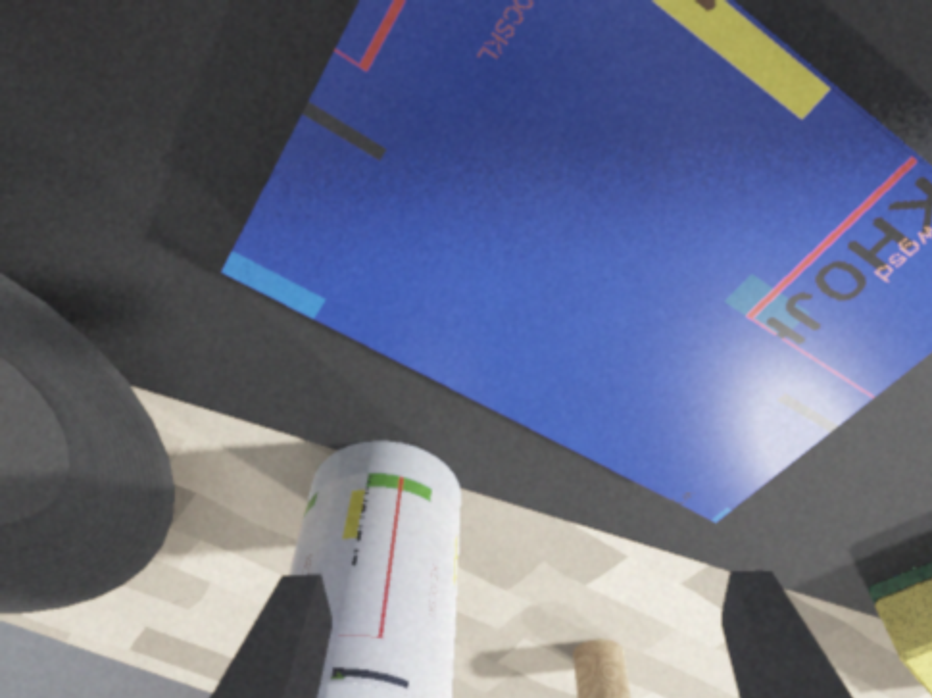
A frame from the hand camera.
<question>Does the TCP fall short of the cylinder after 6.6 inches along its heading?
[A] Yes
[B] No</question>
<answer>B</answer>
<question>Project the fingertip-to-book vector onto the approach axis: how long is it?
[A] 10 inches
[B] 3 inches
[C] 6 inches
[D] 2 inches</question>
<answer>B</answer>
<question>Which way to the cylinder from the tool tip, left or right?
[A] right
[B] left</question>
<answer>A</answer>
